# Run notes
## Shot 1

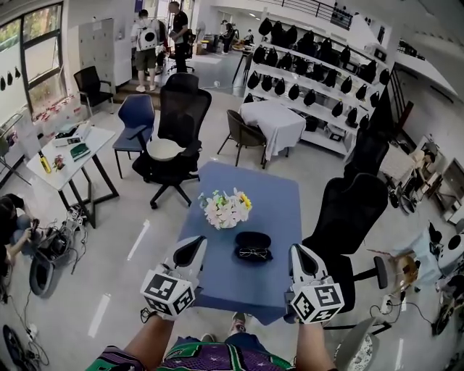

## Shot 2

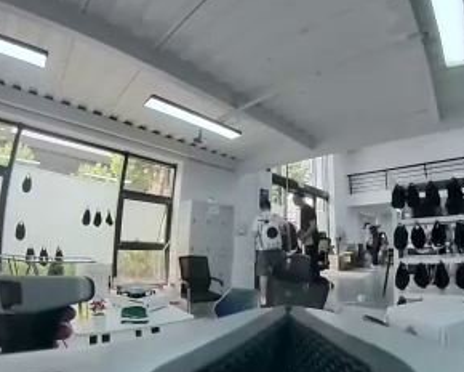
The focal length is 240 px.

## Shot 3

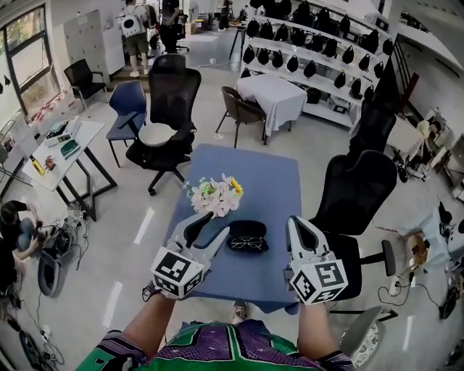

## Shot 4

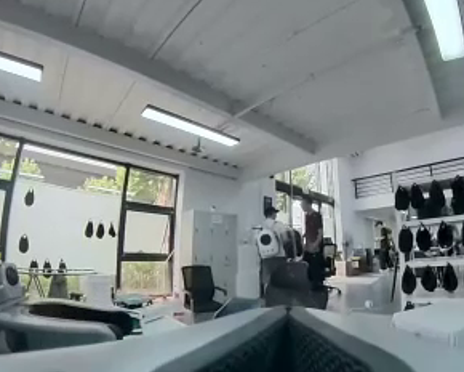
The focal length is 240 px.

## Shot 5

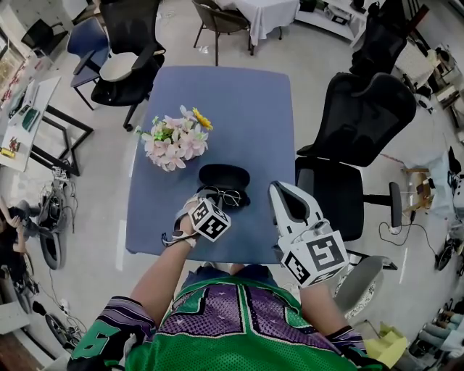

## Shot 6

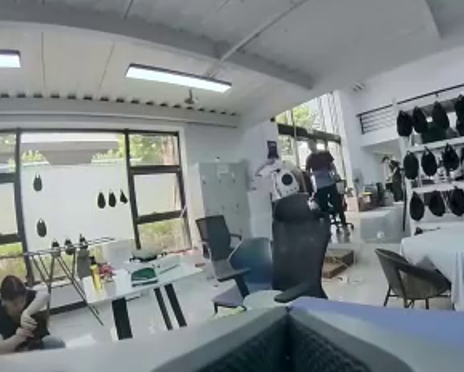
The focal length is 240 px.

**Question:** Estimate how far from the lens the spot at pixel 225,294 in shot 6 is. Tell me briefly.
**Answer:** 1.96 meters.

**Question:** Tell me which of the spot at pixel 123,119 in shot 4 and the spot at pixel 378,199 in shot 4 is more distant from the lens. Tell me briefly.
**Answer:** The spot at pixel 378,199 in shot 4 is deeper.

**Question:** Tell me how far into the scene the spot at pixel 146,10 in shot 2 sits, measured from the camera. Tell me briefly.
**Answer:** Maybe 1.73 meters.

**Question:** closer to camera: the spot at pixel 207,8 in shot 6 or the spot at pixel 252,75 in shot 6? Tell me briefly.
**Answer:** That's the spot at pixel 207,8 in shot 6.

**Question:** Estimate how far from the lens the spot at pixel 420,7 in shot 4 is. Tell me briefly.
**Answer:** Its depth is about 1.20 meters.

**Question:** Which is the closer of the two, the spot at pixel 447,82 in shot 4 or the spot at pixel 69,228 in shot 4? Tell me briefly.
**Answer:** Looks like the spot at pixel 447,82 in shot 4.

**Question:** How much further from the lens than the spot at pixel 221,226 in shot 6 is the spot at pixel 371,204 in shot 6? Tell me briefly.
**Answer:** Around 1.77 meters, I think.

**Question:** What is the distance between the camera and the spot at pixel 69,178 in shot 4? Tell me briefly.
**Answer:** Roughly 3.70 meters.

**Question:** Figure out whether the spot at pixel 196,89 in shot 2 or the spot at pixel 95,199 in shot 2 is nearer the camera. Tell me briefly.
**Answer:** The spot at pixel 196,89 in shot 2, it seems.

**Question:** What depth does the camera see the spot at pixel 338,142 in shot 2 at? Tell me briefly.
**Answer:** Roughly 3.44 meters.

